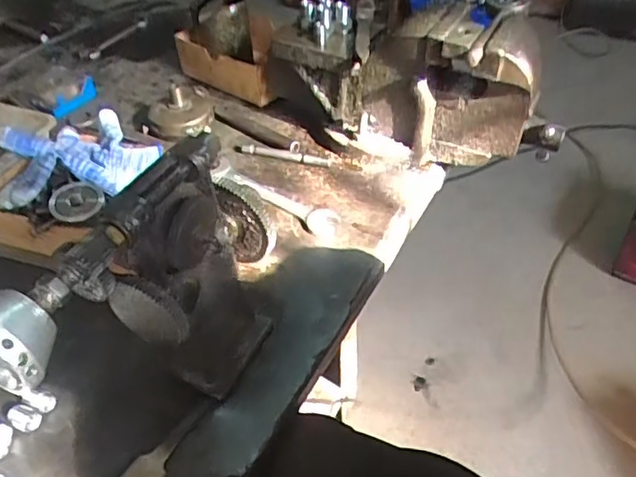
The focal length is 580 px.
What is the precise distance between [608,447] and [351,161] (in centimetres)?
78.3

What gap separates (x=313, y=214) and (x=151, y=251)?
10.07 inches

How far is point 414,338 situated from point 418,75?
0.683m

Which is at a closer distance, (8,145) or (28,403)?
(28,403)

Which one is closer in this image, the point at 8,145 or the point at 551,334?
the point at 8,145

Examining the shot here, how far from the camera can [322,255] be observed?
55.8 centimetres

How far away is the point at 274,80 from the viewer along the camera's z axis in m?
0.686

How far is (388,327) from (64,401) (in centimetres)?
79.3

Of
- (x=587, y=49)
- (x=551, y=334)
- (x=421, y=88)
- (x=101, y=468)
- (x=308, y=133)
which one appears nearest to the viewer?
(x=101, y=468)

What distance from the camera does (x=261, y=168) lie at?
66.2 cm

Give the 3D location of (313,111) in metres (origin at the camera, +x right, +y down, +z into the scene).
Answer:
(-0.005, -0.152, 0.691)

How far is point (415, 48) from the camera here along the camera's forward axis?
22.37 inches

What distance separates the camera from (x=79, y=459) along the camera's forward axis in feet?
1.335

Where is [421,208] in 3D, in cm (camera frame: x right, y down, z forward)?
(11.6, -3.3, 64.6)

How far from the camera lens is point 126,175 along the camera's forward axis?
0.567 metres

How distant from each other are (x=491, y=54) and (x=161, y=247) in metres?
0.363

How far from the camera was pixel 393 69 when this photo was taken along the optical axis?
596 millimetres

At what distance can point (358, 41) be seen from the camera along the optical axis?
608 mm

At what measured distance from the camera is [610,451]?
3.421 ft

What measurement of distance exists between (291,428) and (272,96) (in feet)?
1.359

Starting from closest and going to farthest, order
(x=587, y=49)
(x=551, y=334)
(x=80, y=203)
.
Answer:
1. (x=80, y=203)
2. (x=551, y=334)
3. (x=587, y=49)

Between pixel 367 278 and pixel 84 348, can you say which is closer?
pixel 84 348

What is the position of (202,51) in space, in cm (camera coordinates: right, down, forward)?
(-15.2, -24.6, 76.4)
